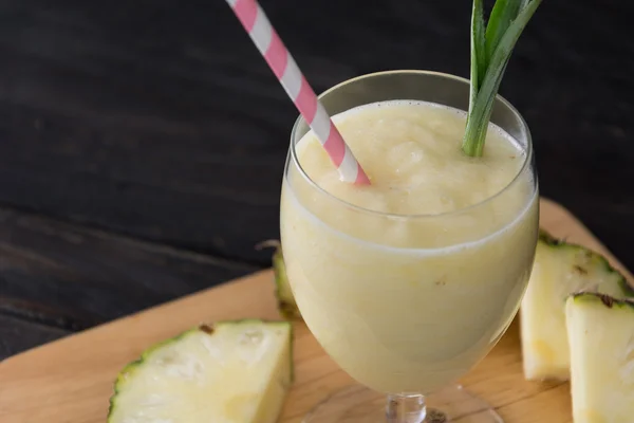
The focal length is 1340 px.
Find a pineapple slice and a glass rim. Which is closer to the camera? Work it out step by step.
Pineapple slice: pixel (551, 301), depth ≈ 43.8 cm
Glass rim: pixel (413, 216), depth ≈ 34.3 cm
Depths: 34.3 < 43.8
Closer: glass rim
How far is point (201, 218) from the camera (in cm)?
52.1
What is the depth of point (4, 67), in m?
0.593
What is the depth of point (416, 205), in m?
0.351
